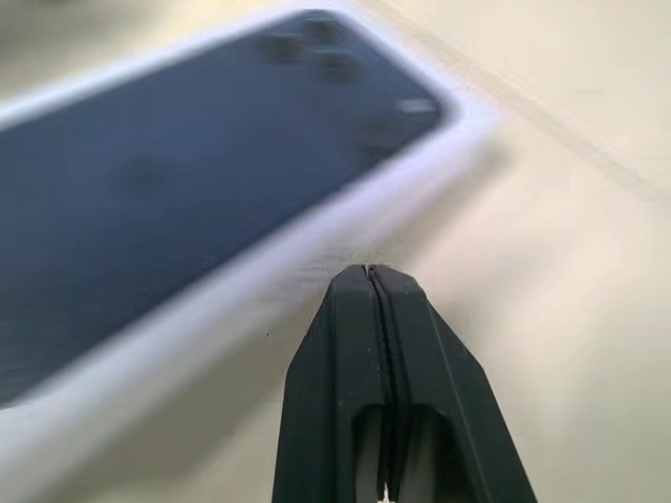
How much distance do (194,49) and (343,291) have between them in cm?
10.0

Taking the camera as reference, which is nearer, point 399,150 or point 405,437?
point 405,437

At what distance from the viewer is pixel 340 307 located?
0.073 meters

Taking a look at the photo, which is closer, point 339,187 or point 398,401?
point 398,401

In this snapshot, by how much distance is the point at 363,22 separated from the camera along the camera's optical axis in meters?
0.147

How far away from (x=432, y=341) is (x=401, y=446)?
17 millimetres

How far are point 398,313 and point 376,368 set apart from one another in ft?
0.040

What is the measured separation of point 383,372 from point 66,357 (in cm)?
6.4

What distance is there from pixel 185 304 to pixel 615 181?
0.183 meters

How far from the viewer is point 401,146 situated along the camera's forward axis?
12.5 centimetres

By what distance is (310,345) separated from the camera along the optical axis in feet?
0.227

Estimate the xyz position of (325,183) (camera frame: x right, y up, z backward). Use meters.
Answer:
(-0.001, 0.018, -0.112)

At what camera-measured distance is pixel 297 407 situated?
0.199 ft

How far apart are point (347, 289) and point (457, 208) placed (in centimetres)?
9.8

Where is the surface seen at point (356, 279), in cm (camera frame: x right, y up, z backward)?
(0.5, -0.6, -8.4)

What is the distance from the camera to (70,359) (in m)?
0.083

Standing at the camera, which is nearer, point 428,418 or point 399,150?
point 428,418

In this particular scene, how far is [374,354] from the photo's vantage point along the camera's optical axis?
0.065 meters

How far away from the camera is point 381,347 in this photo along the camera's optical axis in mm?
68

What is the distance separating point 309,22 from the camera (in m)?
0.140

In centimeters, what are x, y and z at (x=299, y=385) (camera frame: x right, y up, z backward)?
(-0.5, -2.1, -6.4)
